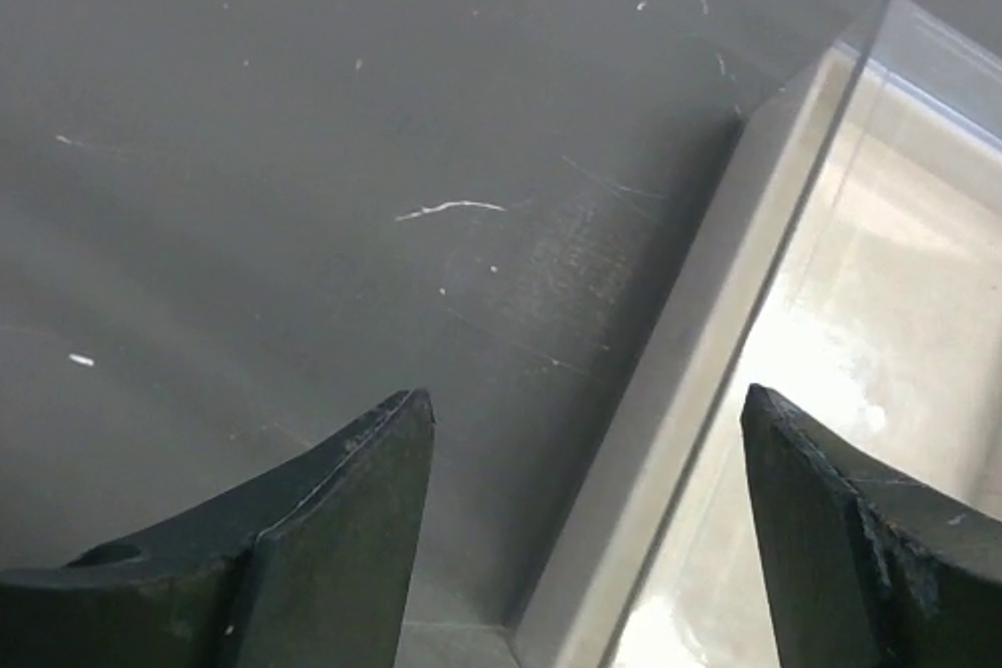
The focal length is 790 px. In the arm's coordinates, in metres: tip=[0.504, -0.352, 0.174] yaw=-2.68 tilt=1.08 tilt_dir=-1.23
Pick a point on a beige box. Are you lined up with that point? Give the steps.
Beige box: pixel (930, 289)
Going straight down, the gripper lands at: (505, 436)
Gap right in the picture ≈ 0.151 m
Gap up in the picture ≈ 0.052 m
Picture right, in the arm's axes = (cos(yaw), sin(yaw)) = (cos(-2.68), sin(-2.68)) = (-0.895, -0.445)
Picture up, in the arm's axes = (-sin(yaw), cos(yaw)) = (0.445, -0.895)
Move = gap right × picture right + gap up × picture up = 0.151 × (-0.895, -0.445) + 0.052 × (0.445, -0.895) = (-0.112, -0.114) m
Target = tip + move = (0.504, -0.352) + (-0.112, -0.114) = (0.392, -0.466) m
Length of the move = √((-0.112)² + (-0.114)²) = 0.160 m
Lined up (within 0.02 m)? 0.160 ≥ 0.02, so no
